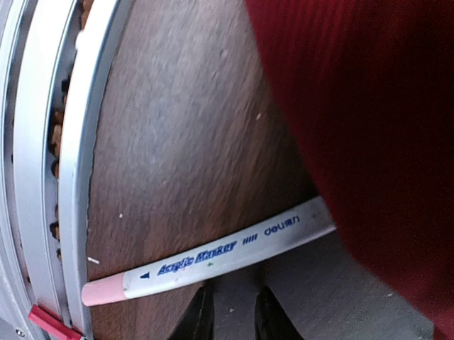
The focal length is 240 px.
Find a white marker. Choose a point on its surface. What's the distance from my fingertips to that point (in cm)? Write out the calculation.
Where the fingertips would meet: pixel (234, 297), depth ~ 9.2 cm
White marker: pixel (213, 258), depth ~ 8.1 cm
Ahead = object depth - fingertip depth = 8.1 - 9.2 = -1.1 cm
Right of the fingertips ~ -0.8 cm
Down from the fingertips ~ -2.3 cm
Straight-line distance = sqrt(ahead**2 + right**2 + down**2) = sqrt((-1.1)**2 + (-0.8)**2 + (-2.3)**2) = 2.7 cm
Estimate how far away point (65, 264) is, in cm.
9.5
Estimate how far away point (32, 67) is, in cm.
6.6
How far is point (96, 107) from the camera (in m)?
0.073
